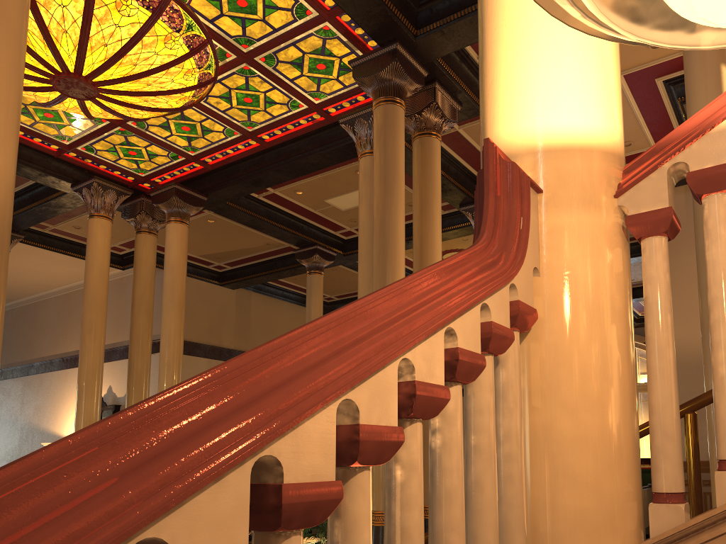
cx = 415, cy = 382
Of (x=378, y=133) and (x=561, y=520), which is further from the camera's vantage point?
(x=378, y=133)

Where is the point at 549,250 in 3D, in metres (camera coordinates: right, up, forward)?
(0.30, 0.29, 1.34)

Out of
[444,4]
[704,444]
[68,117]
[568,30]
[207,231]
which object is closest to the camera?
[568,30]

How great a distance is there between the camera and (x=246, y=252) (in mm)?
14035

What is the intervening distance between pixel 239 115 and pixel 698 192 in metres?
8.44

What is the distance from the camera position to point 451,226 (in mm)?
12069

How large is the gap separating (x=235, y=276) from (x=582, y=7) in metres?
15.4

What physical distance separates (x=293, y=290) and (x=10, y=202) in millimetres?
13896

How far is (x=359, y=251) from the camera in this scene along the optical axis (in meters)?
7.84

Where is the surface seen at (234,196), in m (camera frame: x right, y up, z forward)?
(-3.03, 3.12, 10.38)

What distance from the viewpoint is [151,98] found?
7.29 m

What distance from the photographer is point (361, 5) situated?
608cm

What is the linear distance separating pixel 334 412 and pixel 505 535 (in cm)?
62

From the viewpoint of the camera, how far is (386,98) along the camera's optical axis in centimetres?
678

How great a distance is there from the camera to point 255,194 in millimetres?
11011

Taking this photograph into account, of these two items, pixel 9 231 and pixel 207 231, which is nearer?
pixel 9 231

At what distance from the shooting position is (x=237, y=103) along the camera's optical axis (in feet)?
26.9

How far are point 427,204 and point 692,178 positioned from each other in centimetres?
631

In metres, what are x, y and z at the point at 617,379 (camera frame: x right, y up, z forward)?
(0.44, 0.01, 1.33)

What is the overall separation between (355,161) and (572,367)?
30.6 ft

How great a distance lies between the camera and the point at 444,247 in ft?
45.7

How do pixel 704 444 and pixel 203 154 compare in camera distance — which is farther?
pixel 704 444

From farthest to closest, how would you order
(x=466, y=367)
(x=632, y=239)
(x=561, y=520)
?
(x=632, y=239), (x=561, y=520), (x=466, y=367)
